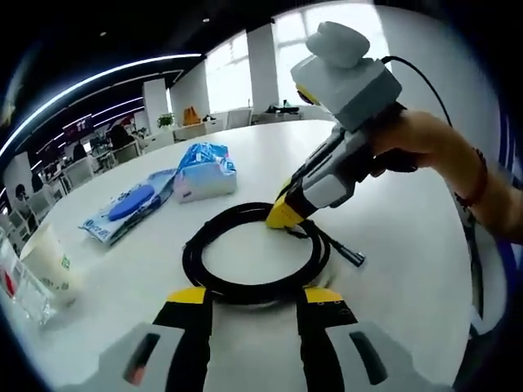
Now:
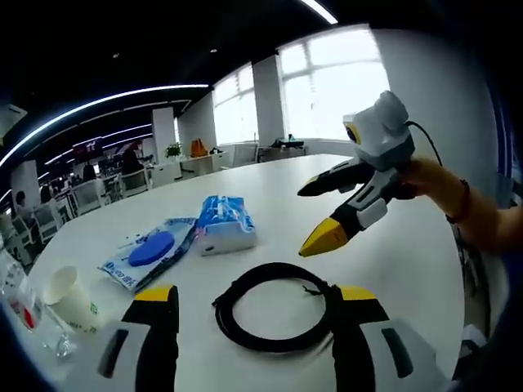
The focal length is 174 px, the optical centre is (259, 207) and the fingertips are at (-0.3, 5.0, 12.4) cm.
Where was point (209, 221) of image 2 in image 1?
[186, 164]
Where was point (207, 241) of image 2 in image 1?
[185, 185]
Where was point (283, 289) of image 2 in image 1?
[263, 231]
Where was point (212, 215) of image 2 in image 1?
[190, 159]
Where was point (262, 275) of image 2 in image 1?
[239, 218]
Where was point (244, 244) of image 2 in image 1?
[224, 188]
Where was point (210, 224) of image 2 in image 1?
[187, 167]
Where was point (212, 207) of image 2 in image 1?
[193, 153]
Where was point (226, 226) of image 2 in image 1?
[203, 168]
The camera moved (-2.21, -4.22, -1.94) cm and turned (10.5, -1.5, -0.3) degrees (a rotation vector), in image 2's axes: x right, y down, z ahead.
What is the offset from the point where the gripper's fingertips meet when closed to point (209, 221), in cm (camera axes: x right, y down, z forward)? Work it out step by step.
Same point in image 1: (186, 164)
Lens distortion: too large to triangulate
Estimated depth ≈ 27.2 cm
Right of the camera ≈ -8.0 cm
Down from the camera ≈ 2.2 cm
Offset = (right, down, depth) - fingertips = (-8.0, 2.2, 27.2) - (-0.3, 5.0, 12.4) = (-7.7, -2.8, 14.8) cm
Between the fingers? no
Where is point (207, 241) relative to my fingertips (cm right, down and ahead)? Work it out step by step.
Same point in image 1: (185, 185)
Lens distortion: too large to triangulate
Estimated depth ≈ 27.1 cm
Right of the camera ≈ -8.3 cm
Down from the camera ≈ 5.4 cm
Offset = (right, down, depth) - fingertips = (-8.3, 5.4, 27.1) - (-0.3, 5.0, 12.4) = (-8.0, 0.4, 14.7) cm
Between the fingers? no
